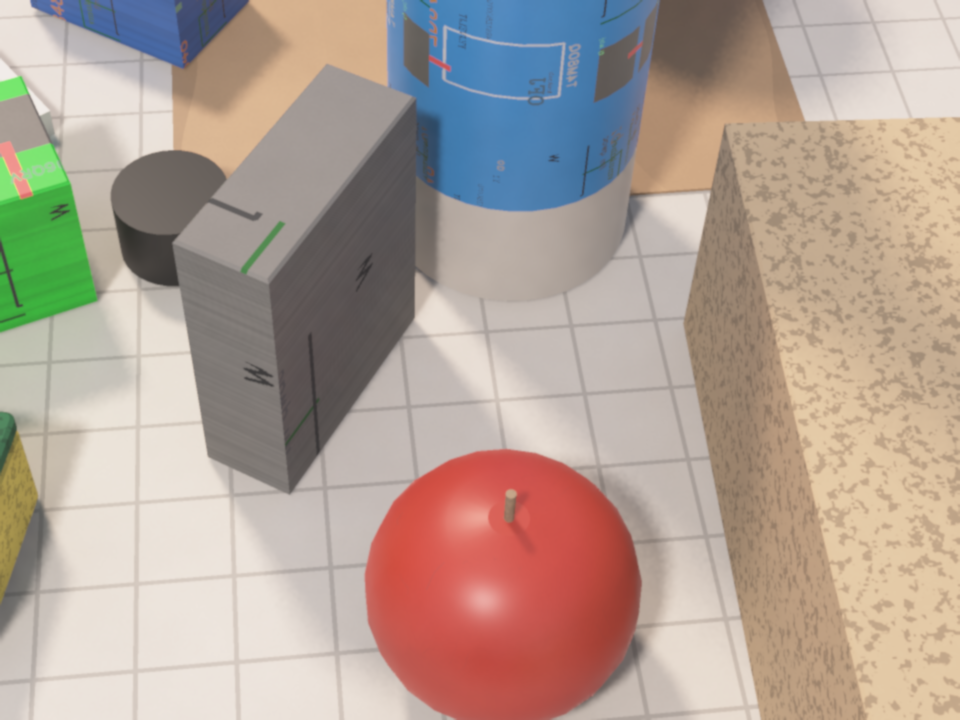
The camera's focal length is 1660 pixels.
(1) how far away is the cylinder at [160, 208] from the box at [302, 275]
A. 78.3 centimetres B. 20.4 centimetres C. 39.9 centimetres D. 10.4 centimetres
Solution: D
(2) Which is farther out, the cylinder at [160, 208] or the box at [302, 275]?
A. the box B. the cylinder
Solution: B
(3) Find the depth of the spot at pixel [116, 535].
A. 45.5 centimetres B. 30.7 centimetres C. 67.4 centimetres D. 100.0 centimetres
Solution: A
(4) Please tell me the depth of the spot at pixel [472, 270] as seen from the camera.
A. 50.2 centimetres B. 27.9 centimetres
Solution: A
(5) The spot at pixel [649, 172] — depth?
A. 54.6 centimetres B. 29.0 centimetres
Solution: A
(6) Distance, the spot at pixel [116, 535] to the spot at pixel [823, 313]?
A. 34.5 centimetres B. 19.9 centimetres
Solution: B
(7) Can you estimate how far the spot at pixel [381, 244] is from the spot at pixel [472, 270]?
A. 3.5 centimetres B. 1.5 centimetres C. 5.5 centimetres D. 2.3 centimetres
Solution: C
